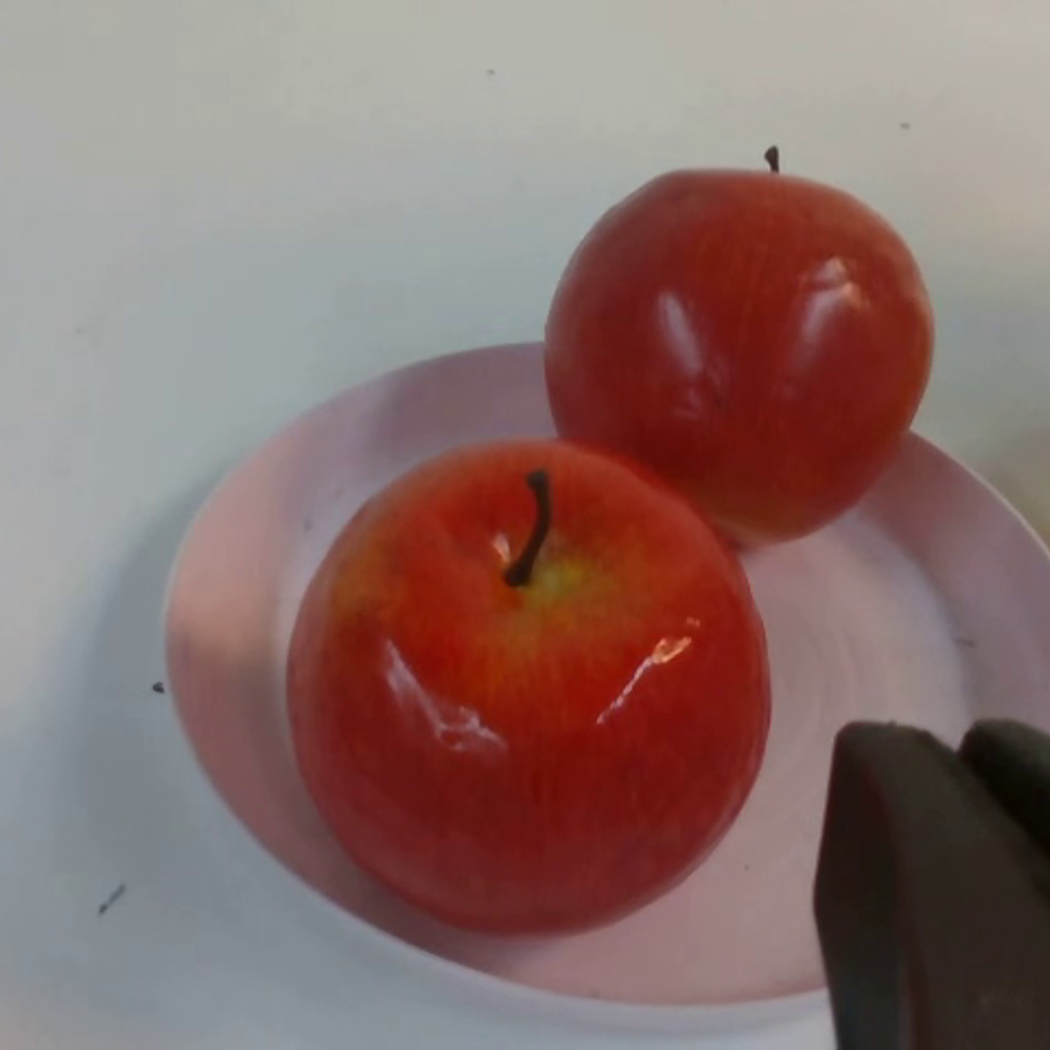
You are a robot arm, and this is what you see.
Operator: I'm wondering whether the apple located at x=530, y=679 is less wide than 20 cm. Write 1 for yes and 0 for no.
Robot: 1
Operator: Which lies at a shorter distance from the camera: the pink plate or the apple located at x=530, y=679?
Robot: apple
